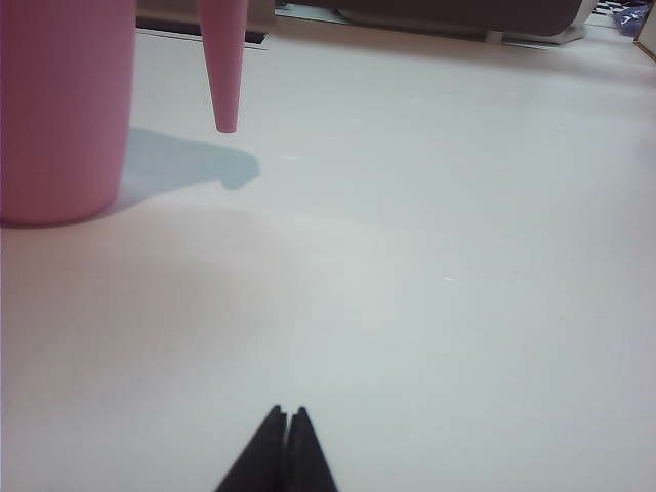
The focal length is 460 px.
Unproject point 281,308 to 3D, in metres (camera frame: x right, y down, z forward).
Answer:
(-0.030, 0.036, 0.266)

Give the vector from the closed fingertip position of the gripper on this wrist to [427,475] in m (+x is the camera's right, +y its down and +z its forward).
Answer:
(0.049, 0.062, 0.106)

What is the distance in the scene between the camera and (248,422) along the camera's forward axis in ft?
0.695

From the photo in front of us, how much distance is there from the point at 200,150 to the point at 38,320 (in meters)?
0.194

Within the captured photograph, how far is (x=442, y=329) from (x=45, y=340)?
0.209 meters

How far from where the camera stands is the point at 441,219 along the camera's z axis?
0.348 m

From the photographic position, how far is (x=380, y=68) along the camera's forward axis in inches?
23.15

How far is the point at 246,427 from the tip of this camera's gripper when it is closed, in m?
0.127

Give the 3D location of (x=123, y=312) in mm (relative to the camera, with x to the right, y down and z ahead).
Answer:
(-114, 37, 253)

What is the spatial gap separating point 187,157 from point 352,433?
0.865 feet

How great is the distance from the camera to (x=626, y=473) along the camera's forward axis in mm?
210

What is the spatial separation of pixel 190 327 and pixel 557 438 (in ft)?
0.624

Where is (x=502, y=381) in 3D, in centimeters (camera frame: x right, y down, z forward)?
(8.7, 7.1, 24.2)

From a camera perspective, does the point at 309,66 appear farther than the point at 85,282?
Yes

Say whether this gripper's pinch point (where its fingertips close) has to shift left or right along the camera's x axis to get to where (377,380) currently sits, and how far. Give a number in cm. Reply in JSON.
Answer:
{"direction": "right", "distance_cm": 3.1}

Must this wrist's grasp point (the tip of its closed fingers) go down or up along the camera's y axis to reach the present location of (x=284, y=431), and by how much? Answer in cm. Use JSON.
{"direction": "down", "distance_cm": 4.5}

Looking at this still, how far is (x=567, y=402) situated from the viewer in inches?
9.31

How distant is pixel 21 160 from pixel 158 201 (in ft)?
0.290

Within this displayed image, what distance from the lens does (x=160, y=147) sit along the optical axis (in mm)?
389

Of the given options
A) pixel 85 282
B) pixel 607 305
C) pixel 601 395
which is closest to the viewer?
pixel 601 395

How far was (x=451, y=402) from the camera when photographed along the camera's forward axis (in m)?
0.230

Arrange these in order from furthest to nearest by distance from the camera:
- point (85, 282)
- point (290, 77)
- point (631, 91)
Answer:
1. point (631, 91)
2. point (290, 77)
3. point (85, 282)

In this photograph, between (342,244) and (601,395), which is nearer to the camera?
(601,395)

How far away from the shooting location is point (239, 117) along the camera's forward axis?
1.458ft

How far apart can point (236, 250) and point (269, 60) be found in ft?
1.159

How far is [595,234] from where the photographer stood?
1.157 ft

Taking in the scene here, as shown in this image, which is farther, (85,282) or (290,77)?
(290,77)
